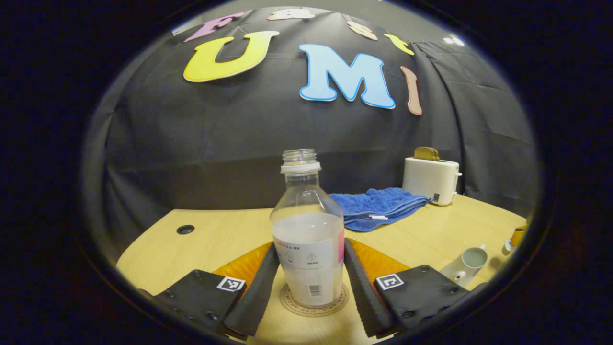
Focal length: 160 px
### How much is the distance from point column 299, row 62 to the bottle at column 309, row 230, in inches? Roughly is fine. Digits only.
21

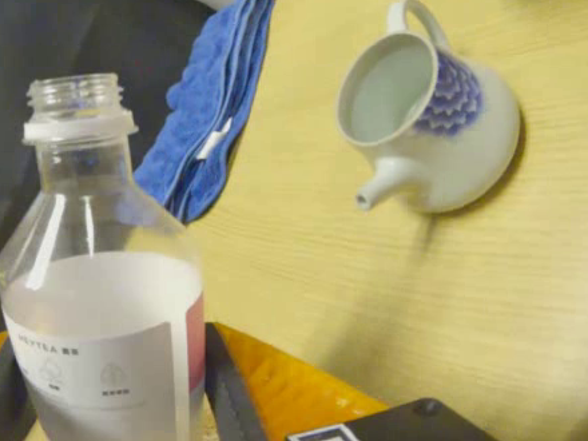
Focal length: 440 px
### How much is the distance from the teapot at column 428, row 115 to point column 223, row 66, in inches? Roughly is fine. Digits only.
15

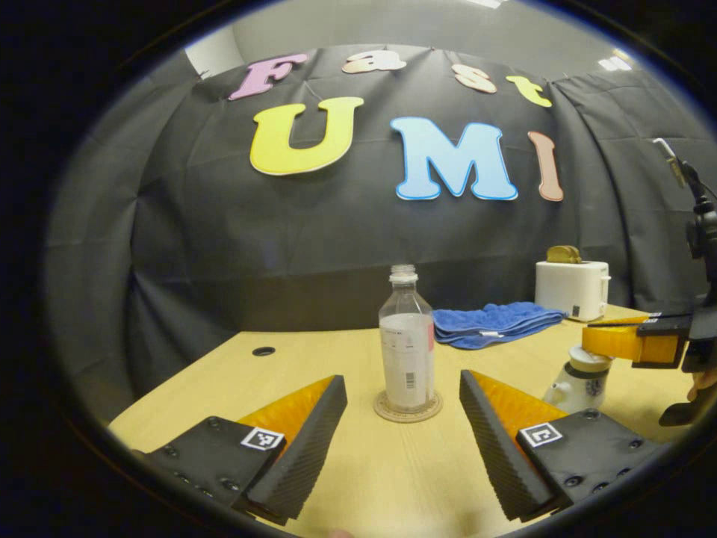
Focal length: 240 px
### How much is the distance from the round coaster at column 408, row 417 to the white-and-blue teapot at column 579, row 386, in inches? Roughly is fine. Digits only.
8

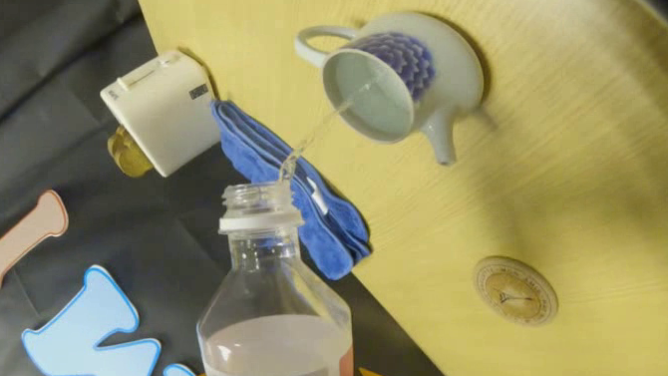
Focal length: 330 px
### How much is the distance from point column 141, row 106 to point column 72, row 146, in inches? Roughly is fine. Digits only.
7

